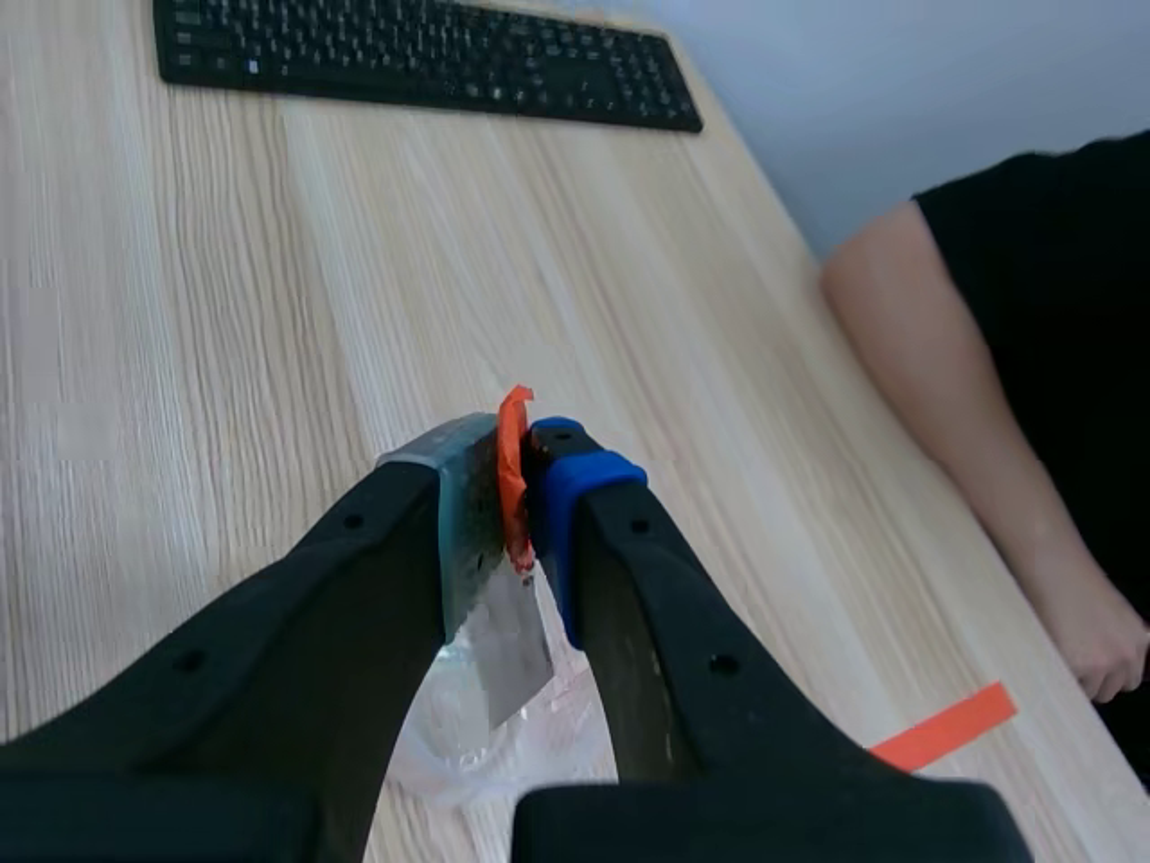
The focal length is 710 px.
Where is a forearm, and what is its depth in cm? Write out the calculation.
Pixel: (978, 421)
Edge pixels: (862, 233), (1043, 595)
Span in pixels = sqrt((1043 - 862)**2 + (595 - 233)**2) = 405 px
Real span ~ 28.8 cm
Distance from the camera = focal length * real span / span in pixels = 710 * 28.8 / 405 = 50.5 cm
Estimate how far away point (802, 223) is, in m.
0.807
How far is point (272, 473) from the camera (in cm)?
34.5
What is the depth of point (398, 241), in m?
0.444
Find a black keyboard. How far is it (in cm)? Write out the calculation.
Pixel: (421, 63)
Edge pixels: (152, 28), (684, 77)
Span in pixels = sqrt((684 - 152)**2 + (77 - 28)**2) = 534 px
Real span ~ 42.2 cm
Distance from the camera = focal length * real span / span in pixels = 710 * 42.2 / 534 = 56.1 cm
